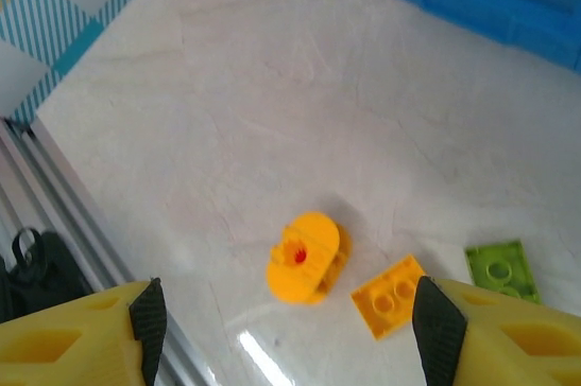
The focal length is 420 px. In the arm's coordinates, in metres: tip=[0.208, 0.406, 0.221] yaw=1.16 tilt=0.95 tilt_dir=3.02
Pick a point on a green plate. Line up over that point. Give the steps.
Green plate: pixel (497, 265)
Where the gripper would land: (402, 325)
Gap right in the picture ~ 0.058 m
Gap up in the picture ~ 0.031 m
Picture right, in the arm's axes = (cos(yaw), sin(yaw)) = (cos(1.16), sin(1.16)) = (0.399, 0.917)
Picture up, in the arm's axes = (-sin(yaw), cos(yaw)) = (-0.917, 0.399)
Move = gap right * picture right + gap up * picture up = 0.058 * (0.399, 0.917) + 0.031 * (-0.917, 0.399) = (-0.005, 0.066) m
Goal = tip + move = (0.208, 0.406) + (-0.005, 0.066) = (0.203, 0.472) m
Distance to move = sqrt((-0.005)**2 + 0.066**2) = 0.066 m
Lined up before moving (within 0.02 m)? 0.066 >= 0.02, so no
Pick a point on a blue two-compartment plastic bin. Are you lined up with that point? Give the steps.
Blue two-compartment plastic bin: pixel (537, 11)
Where the gripper would land: (402, 325)
Gap right in the picture ~ 0.106 m
Gap up in the picture ~ 0.168 m
Picture right, in the arm's axes = (cos(yaw), sin(yaw)) = (cos(1.16), sin(1.16)) = (0.399, 0.917)
Picture up, in the arm's axes = (-sin(yaw), cos(yaw)) = (-0.917, 0.399)
Move = gap right * picture right + gap up * picture up = 0.106 * (0.399, 0.917) + 0.168 * (-0.917, 0.399) = (-0.112, 0.164) m
Goal = tip + move = (0.208, 0.406) + (-0.112, 0.164) = (0.096, 0.570) m
Distance to move = sqrt((-0.112)**2 + 0.164**2) = 0.199 m
Lined up (within 0.02 m)? 0.199 >= 0.02, so no
